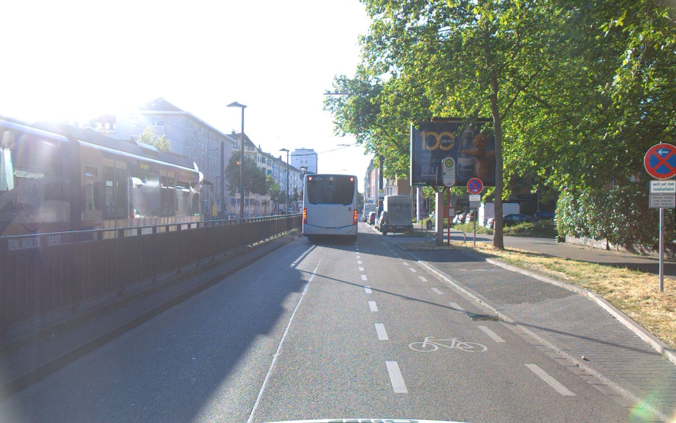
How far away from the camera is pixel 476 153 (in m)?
24.8

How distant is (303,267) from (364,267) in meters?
1.72

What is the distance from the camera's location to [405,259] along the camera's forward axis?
61.3ft

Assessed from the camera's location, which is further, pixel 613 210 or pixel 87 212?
pixel 613 210

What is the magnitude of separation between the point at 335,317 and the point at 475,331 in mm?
2108

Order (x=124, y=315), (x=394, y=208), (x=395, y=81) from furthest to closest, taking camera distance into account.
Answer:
1. (x=394, y=208)
2. (x=395, y=81)
3. (x=124, y=315)

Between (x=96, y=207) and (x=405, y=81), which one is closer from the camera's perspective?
(x=96, y=207)

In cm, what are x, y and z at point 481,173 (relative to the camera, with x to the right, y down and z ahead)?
(600, -145, 2476)

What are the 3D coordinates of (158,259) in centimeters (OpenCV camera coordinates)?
(-318, 84, 976)

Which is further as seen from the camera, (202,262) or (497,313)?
(202,262)

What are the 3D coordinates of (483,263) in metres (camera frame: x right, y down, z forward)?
(4.10, 1.53, 16.63)

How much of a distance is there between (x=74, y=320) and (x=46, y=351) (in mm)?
1038

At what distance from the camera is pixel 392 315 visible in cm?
853

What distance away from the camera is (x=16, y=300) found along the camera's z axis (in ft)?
18.1

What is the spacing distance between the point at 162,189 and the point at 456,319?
12.5 m

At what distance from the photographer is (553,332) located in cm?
729

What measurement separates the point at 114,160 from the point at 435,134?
47.3 feet

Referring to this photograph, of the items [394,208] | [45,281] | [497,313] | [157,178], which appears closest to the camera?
[45,281]

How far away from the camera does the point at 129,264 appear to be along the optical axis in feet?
27.9

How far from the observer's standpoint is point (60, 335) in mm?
6175

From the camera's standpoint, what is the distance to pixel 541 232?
1388 inches

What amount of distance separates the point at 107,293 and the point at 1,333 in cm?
237

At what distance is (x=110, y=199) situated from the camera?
1408 centimetres
